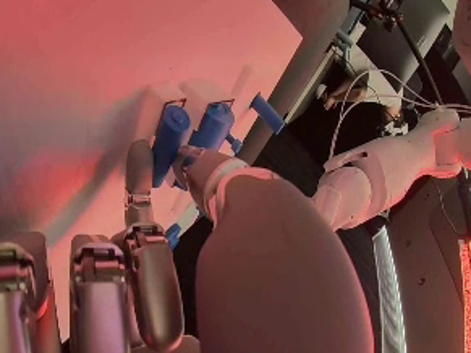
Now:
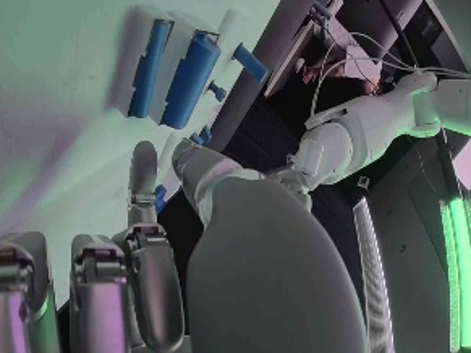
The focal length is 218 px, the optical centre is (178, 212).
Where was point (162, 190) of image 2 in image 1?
[177, 229]
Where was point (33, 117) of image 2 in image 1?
[48, 198]
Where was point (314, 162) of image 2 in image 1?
[332, 210]
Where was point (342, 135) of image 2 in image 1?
[361, 180]
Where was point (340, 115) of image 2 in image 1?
[360, 158]
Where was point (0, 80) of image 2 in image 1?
[16, 176]
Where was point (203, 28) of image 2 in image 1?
[216, 98]
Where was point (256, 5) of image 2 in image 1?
[274, 54]
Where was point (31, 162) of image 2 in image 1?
[48, 232]
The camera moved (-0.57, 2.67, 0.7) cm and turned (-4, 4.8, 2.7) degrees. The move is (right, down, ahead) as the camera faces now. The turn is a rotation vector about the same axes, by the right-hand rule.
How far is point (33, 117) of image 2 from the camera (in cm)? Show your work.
Match in image 1: (48, 198)
Lens distortion: too large to triangulate
Depth by eye ≈ 8.6 cm
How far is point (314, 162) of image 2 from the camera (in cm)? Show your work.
Match in image 1: (332, 210)
Lens distortion: too large to triangulate
Depth by eye ≈ 28.2 cm
